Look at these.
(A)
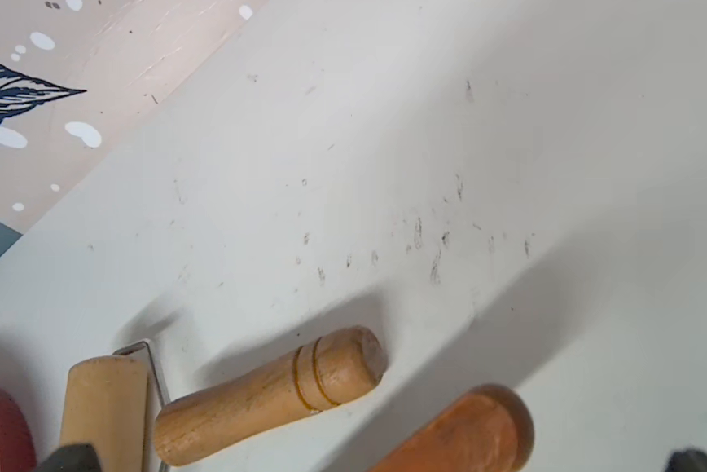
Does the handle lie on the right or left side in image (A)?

Right

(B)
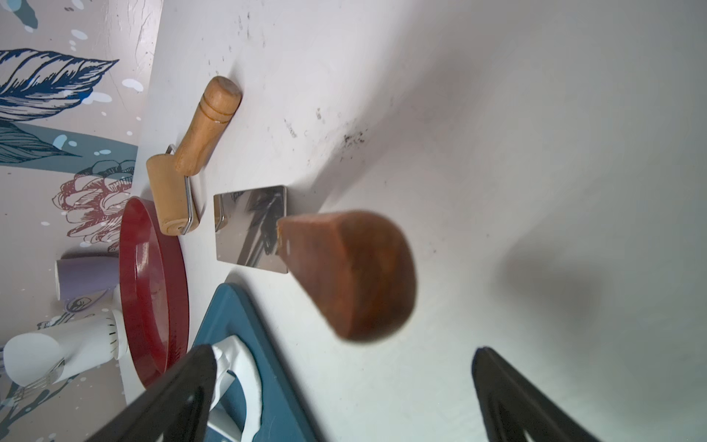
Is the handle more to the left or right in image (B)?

Left

